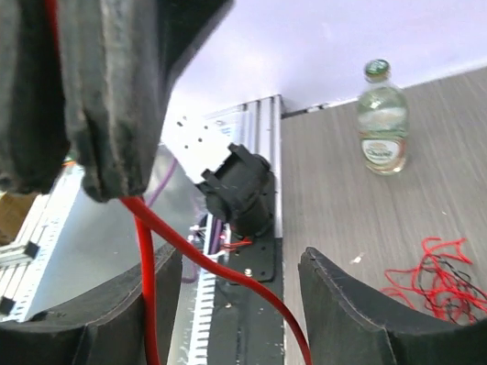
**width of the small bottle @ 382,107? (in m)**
~0.061m.

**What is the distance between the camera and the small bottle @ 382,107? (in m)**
~0.444m.

